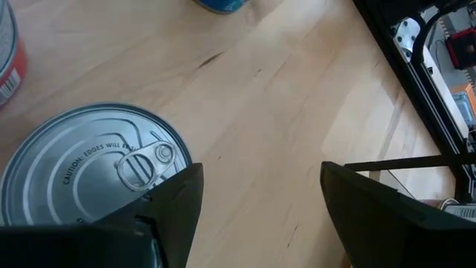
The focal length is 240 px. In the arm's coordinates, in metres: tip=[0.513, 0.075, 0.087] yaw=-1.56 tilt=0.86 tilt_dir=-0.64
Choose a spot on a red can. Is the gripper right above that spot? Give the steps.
Red can: pixel (12, 60)
Going straight down, the gripper lands at: (186, 186)
Gap right in the image ~ -0.100 m
Gap up in the image ~ 0.049 m
Image right, in the arm's axes = (cos(yaw), sin(yaw)) = (cos(-1.56), sin(-1.56)) = (0.011, -1.000)
Image up, in the arm's axes = (-sin(yaw), cos(yaw)) = (1.000, 0.011)
Move = gap right * image right + gap up * image up = -0.100 * (0.011, -1.000) + 0.049 * (1.000, 0.011) = (0.048, 0.101) m
Target = tip + move = (0.513, 0.075) + (0.048, 0.101) = (0.561, 0.176) m
Length of the move = sqrt(0.048**2 + 0.101**2) = 0.112 m
Lined up (within 0.02 m)? 0.112 >= 0.02, so no
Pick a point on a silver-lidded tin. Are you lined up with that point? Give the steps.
Silver-lidded tin: pixel (105, 150)
Going straight down, the gripper lands at: (186, 186)
Gap right in the image ~ -0.059 m
Gap up in the image ~ 0.014 m
Image right, in the arm's axes = (cos(yaw), sin(yaw)) = (cos(-1.56), sin(-1.56)) = (0.011, -1.000)
Image up, in the arm's axes = (-sin(yaw), cos(yaw)) = (1.000, 0.011)
Move = gap right * image right + gap up * image up = -0.059 * (0.011, -1.000) + 0.014 * (1.000, 0.011) = (0.013, 0.059) m
Target = tip + move = (0.513, 0.075) + (0.013, 0.059) = (0.526, 0.134) m
Length of the move = sqrt(0.013**2 + 0.059**2) = 0.060 m
Lined up (within 0.02 m)? 0.060 >= 0.02, so no
